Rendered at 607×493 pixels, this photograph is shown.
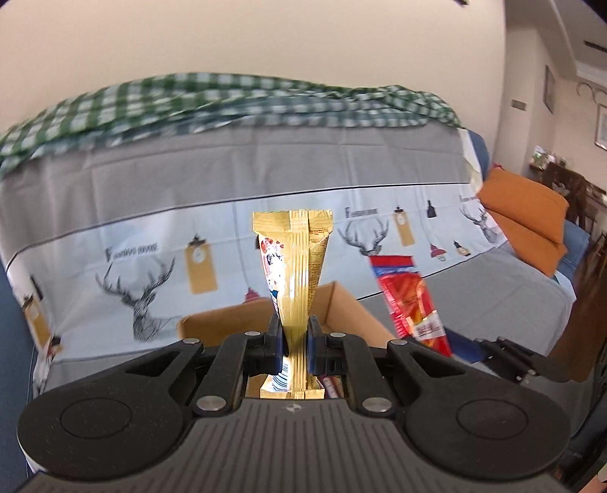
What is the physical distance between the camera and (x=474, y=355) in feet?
0.648

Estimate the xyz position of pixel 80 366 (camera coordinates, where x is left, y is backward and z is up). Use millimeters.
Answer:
(413, -391, -219)

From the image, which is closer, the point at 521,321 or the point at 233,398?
the point at 233,398

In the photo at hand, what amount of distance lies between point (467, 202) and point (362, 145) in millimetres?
609

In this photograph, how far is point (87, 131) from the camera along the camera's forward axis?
411 mm

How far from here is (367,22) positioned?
0.748 meters

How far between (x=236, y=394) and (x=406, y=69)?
1.249m

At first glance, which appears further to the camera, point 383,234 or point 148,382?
point 383,234

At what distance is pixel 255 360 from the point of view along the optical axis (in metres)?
0.095

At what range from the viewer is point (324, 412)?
57 mm

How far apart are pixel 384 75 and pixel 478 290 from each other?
0.831 metres

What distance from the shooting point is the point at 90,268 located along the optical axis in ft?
1.624

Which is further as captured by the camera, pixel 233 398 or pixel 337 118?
pixel 337 118

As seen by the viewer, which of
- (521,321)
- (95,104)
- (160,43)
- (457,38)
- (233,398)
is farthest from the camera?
(457,38)

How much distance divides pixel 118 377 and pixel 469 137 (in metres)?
1.477

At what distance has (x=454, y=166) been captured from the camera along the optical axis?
1.021 m

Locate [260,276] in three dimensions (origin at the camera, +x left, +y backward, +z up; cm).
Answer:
(8.4, -66.7, -5.6)

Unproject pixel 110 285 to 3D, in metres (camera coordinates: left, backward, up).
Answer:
(0.401, -0.510, -0.069)

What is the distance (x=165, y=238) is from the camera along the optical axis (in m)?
0.570

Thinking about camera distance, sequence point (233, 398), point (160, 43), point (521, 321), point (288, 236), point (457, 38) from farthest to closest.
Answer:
point (457, 38), point (521, 321), point (160, 43), point (288, 236), point (233, 398)

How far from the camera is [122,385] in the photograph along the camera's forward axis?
0.192ft

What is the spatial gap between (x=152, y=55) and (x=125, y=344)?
0.703 metres

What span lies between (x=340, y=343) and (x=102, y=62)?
819mm
